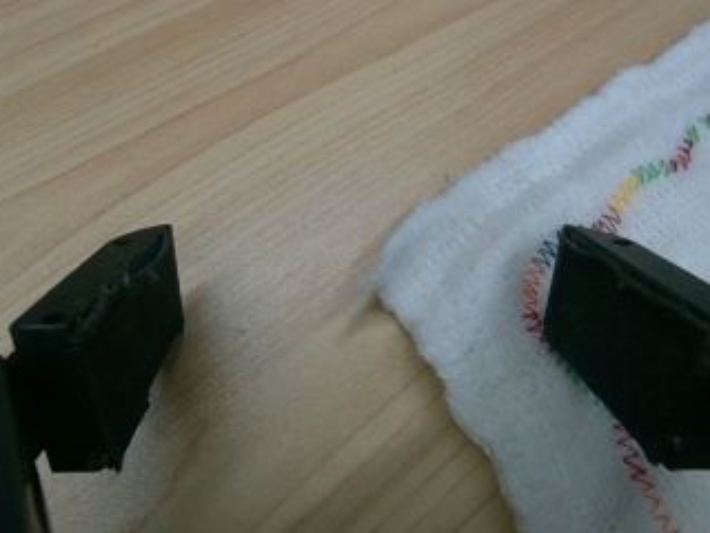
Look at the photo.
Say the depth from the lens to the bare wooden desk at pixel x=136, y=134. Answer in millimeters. about 119mm
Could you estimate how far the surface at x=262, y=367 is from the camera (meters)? about 0.097m
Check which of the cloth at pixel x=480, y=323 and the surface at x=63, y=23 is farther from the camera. the surface at x=63, y=23
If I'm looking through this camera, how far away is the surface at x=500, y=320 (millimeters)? about 105mm
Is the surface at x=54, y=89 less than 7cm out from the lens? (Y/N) N
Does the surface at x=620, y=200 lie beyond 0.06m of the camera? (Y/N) Y
